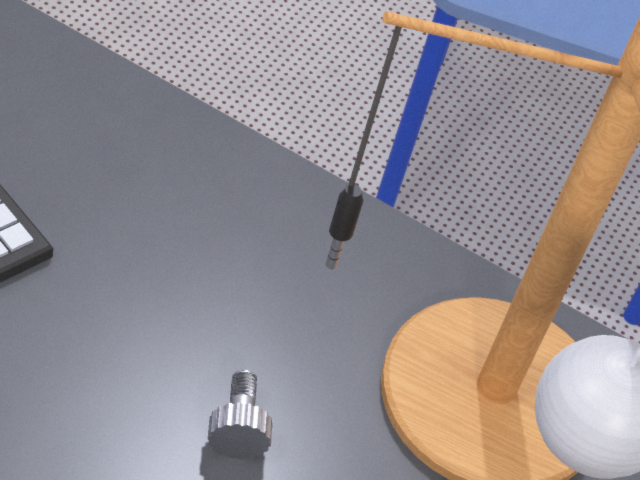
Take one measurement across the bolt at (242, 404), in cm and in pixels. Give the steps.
True span ≈ 5.3 cm
Edge pixels: (237, 457), (246, 370)
Span in pixels = sqrt((246 - 237)^2 + (457 - 370)^2) = 87 px
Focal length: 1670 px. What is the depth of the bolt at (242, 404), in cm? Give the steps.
Depth = focal length * true span / span in pixels = 1670 * 5.3 / 87 = 101.7 cm
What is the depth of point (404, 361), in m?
1.068
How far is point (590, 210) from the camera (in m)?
0.914
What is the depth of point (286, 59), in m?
2.535
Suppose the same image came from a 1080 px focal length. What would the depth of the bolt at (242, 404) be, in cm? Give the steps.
Depth = focal length * true span / span in pixels = 1080 * 5.3 / 87 = 65.8 cm
